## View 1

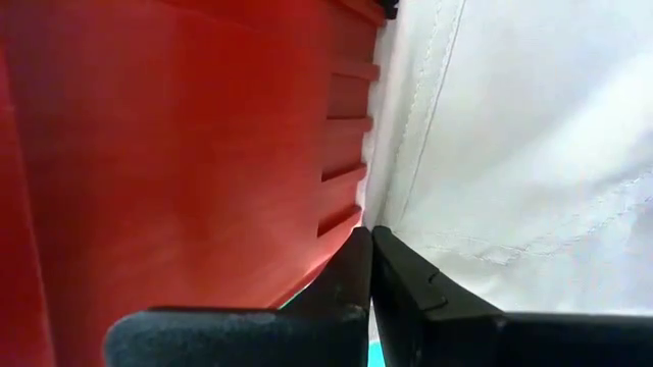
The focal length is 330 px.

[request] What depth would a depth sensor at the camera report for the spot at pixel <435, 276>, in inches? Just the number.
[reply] 2.8
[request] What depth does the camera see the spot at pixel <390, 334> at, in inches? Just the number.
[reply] 3.1
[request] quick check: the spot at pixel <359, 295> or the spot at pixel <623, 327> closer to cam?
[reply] spot at pixel <623, 327>
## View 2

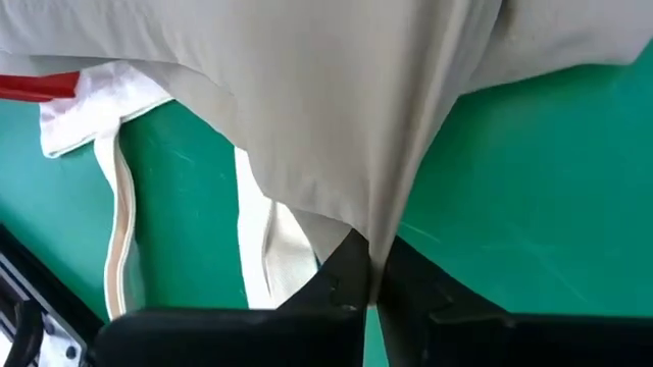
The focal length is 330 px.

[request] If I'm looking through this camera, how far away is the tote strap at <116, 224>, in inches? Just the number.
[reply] 8.3
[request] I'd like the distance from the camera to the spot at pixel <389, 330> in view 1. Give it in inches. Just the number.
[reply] 3.1
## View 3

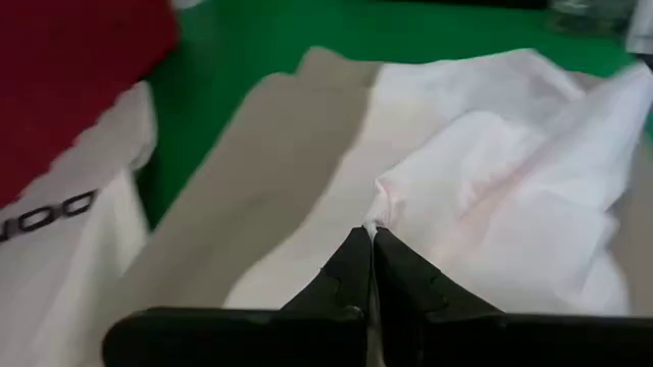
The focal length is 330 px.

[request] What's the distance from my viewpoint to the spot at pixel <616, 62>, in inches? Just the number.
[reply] 14.2
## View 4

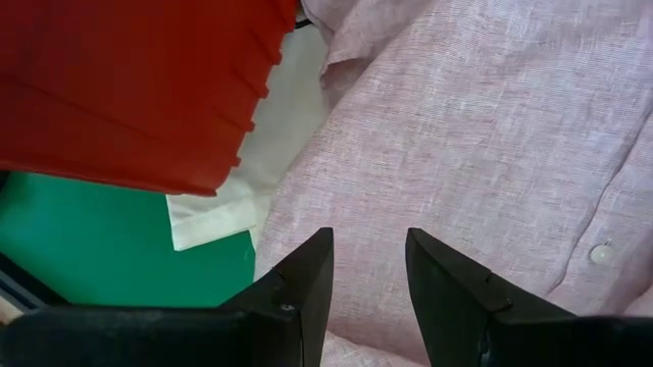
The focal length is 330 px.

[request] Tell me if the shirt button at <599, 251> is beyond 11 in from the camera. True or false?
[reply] false
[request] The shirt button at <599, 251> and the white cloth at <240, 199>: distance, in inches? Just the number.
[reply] 10.6
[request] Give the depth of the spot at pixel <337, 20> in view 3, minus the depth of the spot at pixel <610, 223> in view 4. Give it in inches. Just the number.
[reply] 10.0
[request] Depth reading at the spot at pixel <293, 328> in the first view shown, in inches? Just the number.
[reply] 1.4
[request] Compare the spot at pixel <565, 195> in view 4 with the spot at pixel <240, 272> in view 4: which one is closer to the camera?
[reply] spot at pixel <565, 195> in view 4
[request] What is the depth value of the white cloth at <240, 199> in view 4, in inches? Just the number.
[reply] 11.7
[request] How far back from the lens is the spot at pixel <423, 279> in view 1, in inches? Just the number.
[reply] 2.7
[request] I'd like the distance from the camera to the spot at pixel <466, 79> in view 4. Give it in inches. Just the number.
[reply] 9.0
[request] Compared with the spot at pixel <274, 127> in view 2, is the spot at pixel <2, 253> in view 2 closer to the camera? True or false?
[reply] false
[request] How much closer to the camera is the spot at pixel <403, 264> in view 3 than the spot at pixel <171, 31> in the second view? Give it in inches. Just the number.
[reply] 3.3
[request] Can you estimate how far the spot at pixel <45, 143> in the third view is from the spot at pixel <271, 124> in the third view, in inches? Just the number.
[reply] 8.3
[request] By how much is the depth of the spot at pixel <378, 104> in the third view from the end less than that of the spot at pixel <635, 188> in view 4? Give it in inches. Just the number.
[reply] 3.4
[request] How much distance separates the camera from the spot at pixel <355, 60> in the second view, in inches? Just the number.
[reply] 4.8
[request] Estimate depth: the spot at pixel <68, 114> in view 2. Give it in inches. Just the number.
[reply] 9.8
